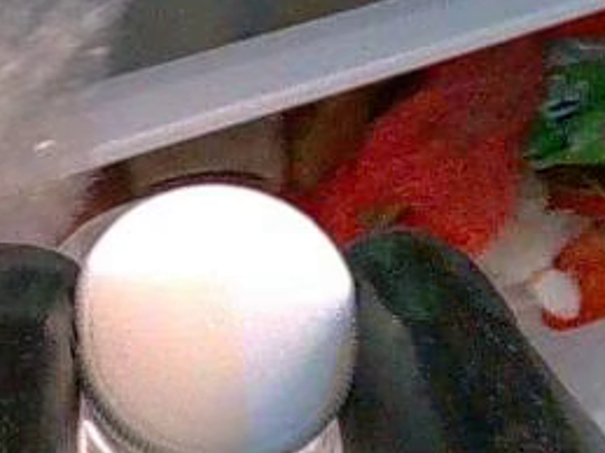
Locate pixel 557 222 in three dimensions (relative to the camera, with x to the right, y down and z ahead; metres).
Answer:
(0.129, -0.002, 0.521)

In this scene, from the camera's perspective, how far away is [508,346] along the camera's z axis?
80mm

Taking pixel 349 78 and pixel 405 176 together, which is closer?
pixel 349 78

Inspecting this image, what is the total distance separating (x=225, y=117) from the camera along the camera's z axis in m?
0.321

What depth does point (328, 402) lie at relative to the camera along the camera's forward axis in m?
0.092

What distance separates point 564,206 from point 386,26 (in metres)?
0.209

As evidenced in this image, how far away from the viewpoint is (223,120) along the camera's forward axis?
0.321m

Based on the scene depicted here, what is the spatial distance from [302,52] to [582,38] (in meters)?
0.216

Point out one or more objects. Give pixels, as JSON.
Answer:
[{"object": "small clear white-capped jar", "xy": [213, 351]}]

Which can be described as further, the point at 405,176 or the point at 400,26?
the point at 405,176

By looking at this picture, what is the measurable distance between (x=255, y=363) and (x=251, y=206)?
0.016 meters

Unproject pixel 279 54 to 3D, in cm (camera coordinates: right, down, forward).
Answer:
(-0.9, -6.1, 34.2)

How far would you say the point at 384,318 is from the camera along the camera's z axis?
0.087m

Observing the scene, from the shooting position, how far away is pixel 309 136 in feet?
1.604

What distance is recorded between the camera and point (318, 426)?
0.091m

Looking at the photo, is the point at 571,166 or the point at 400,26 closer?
the point at 400,26

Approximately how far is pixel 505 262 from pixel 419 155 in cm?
7.9

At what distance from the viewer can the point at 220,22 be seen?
0.364m
